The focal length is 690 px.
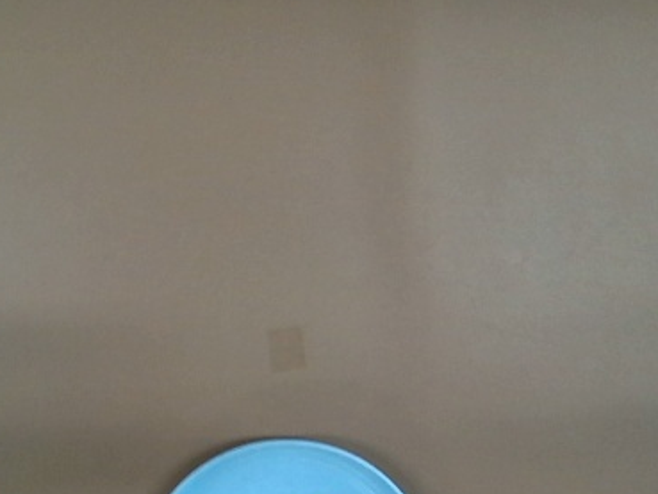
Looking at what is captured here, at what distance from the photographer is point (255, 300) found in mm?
471

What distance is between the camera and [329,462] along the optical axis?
0.463 metres

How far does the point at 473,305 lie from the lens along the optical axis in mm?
488

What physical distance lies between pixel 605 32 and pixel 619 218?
4.99 inches

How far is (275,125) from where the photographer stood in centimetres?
47.8

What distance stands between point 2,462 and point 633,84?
50.7cm

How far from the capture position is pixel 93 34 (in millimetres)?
466

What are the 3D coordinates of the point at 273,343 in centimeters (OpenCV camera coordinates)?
(-3.8, 6.7, 47.1)

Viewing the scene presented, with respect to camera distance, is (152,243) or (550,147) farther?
(550,147)

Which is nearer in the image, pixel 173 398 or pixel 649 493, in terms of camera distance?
pixel 173 398

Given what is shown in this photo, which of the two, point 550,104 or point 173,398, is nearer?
point 173,398

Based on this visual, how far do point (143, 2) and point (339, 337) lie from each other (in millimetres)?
261

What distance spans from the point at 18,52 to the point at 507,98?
0.332 m

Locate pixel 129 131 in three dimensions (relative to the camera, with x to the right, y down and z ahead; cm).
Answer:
(-13.5, -7.8, 46.6)

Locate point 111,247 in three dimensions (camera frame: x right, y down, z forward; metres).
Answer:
(-0.148, 0.000, 0.462)

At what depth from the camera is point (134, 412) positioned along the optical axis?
1.502 feet

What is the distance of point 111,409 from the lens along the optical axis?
0.456m

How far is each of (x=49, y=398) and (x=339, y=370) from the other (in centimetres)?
20.1

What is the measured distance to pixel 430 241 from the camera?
486 millimetres

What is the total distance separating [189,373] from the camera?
463mm

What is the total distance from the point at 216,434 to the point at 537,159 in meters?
0.291
